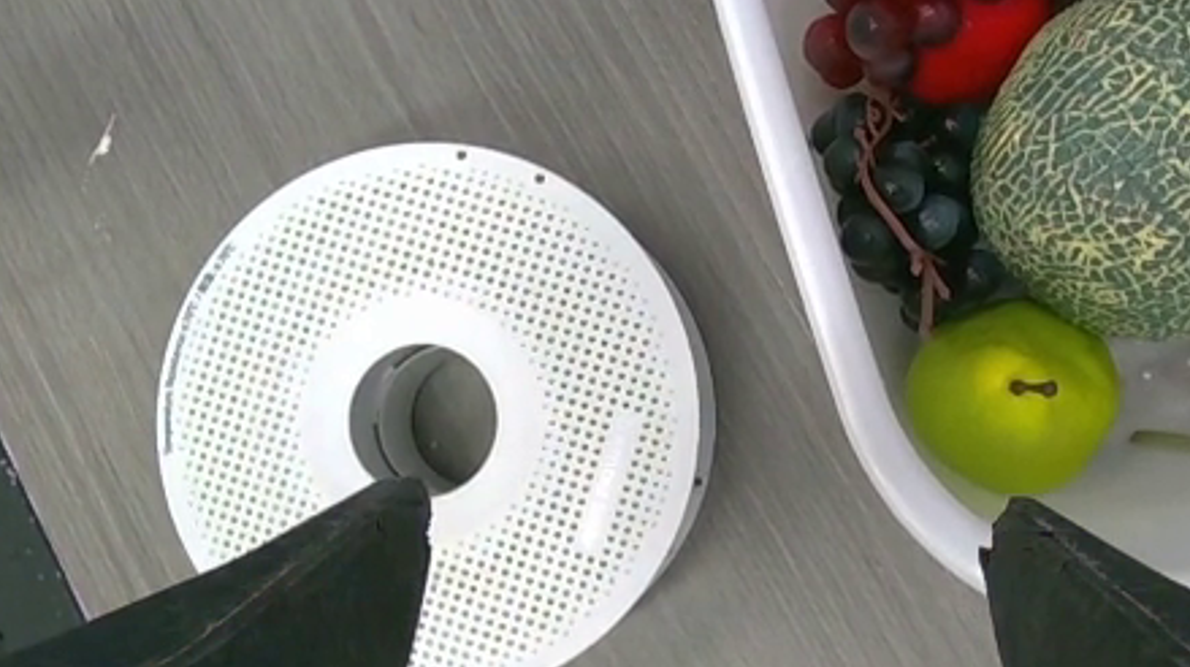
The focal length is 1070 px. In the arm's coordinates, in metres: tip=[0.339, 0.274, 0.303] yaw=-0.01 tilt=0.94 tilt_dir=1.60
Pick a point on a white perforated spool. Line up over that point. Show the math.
White perforated spool: at (456, 248)
Going straight down, the gripper lands at: (759, 475)
Offset right in the image: about -0.105 m
Offset up in the image: about 0.081 m
Image right, in the arm's axes = (cos(yaw), sin(yaw)) = (cos(-0.01), sin(-0.01)) = (1.000, -0.010)
Image up, in the arm's axes = (-sin(yaw), cos(yaw)) = (0.010, 1.000)
Move = offset right * image right + offset up * image up = -0.105 * (1.000, -0.010) + 0.081 * (0.010, 1.000) = (-0.104, 0.082) m
New position = tip + move = (0.339, 0.274) + (-0.104, 0.082) = (0.235, 0.356) m
Distance to move = sqrt((-0.104)^2 + 0.082^2) = 0.132 m
Already lined up (within 0.02 m)? 0.132 >= 0.02, so no
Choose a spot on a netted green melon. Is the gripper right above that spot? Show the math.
Netted green melon: at (1166, 147)
Going straight down, the gripper lands at: (759, 475)
Offset right in the image: about 0.121 m
Offset up in the image: about 0.097 m
Image right, in the arm's axes = (cos(yaw), sin(yaw)) = (cos(-0.01), sin(-0.01)) = (1.000, -0.010)
Image up, in the arm's axes = (-sin(yaw), cos(yaw)) = (0.010, 1.000)
Move = offset right * image right + offset up * image up = 0.121 * (1.000, -0.010) + 0.097 * (0.010, 1.000) = (0.122, 0.096) m
New position = tip + move = (0.339, 0.274) + (0.122, 0.096) = (0.461, 0.370) m
Distance to move = sqrt(0.122^2 + 0.096^2) = 0.155 m
Lined up (within 0.02 m)? 0.155 >= 0.02, so no
